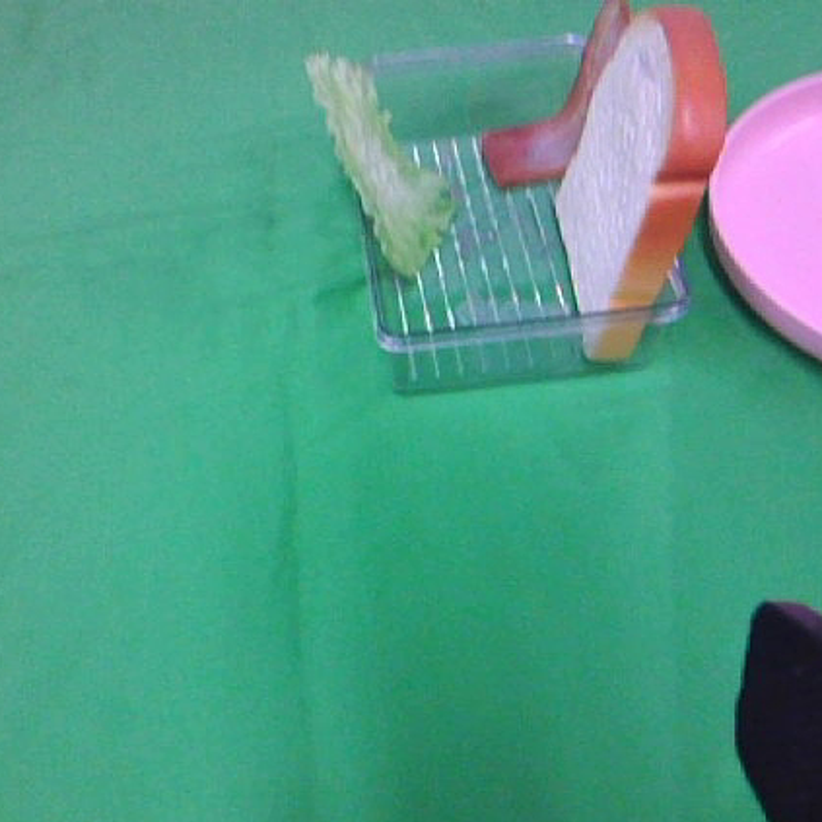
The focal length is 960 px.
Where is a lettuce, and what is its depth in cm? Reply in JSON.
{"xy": [407, 199], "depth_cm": 49.4}
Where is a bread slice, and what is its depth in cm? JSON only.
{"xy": [657, 117], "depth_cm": 36.2}
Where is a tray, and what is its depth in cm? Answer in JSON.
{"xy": [436, 96], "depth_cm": 52.1}
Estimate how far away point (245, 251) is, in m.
0.497
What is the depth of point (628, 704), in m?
0.362
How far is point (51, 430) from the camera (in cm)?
44.1
